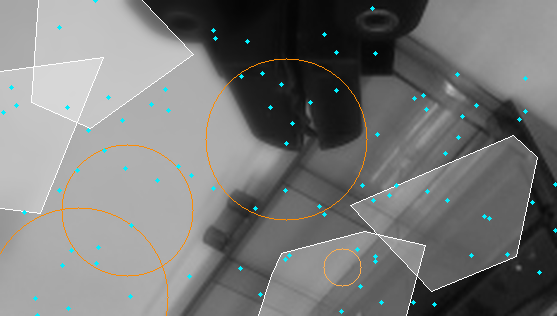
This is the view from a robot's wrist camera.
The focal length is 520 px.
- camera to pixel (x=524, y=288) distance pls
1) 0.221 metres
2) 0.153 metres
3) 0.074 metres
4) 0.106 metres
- 2
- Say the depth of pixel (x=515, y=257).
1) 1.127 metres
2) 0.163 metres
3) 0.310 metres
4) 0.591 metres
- 2
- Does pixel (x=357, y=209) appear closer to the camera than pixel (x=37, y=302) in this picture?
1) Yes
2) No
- 1
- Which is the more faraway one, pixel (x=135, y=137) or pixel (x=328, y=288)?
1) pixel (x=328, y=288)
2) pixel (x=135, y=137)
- 1
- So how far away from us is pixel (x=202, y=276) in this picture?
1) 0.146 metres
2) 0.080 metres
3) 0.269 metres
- 3
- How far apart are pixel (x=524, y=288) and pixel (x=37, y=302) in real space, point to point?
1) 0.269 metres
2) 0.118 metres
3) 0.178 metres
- 1
